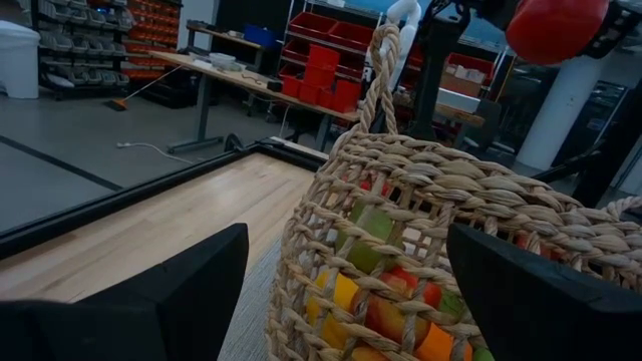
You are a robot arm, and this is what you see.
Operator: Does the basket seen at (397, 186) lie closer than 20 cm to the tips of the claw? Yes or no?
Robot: yes
